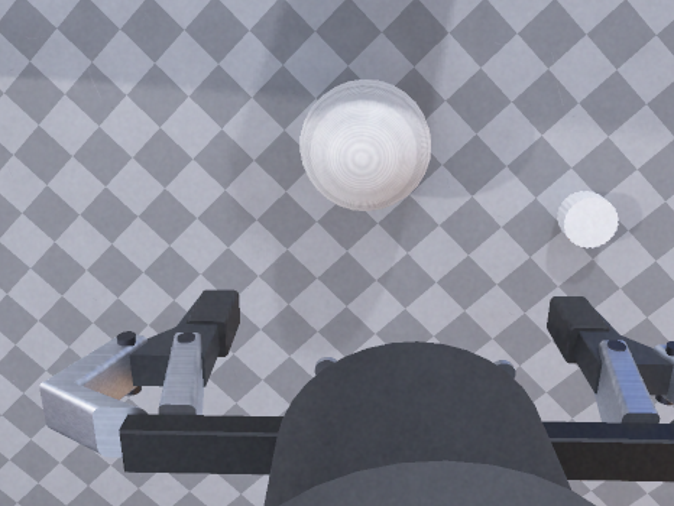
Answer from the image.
Distance from camera: which is greater, the surface at (126,97) or the ball at (365,145)? Reply in plain English. -> That would be the surface at (126,97).
the depth at the surface at (38,354)? A rough figure will do. Reply in plain English. -> About 0.41 meters.
Judging from the image, how far is the surface at (237,286) from the surface at (612,498)? A rough figure will do. Reply in plain English. -> Approximately 0.28 meters.
Is the surface at (612,498) farther from the camera than the cap at (587,219)? Answer yes or no. -> yes
